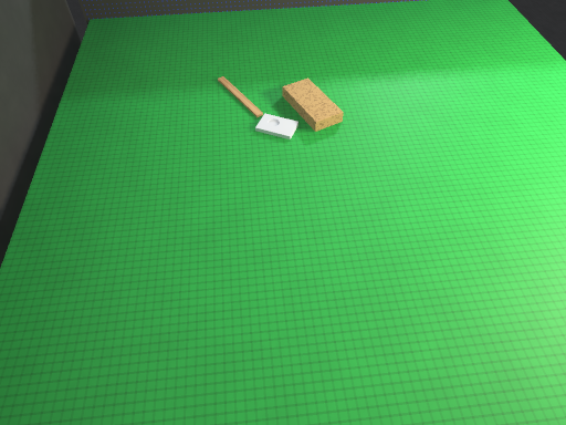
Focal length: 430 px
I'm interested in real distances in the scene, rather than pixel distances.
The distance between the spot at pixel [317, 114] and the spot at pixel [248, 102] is 6.4 inches.
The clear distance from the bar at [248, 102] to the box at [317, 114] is 2.6 inches.
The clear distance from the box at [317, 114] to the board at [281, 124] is 0.7 inches.
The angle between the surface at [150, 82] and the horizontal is 0 degrees.
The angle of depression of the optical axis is 51 degrees.
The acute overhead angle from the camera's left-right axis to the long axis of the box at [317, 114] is 61 degrees.
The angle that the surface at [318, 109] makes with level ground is 0 degrees.
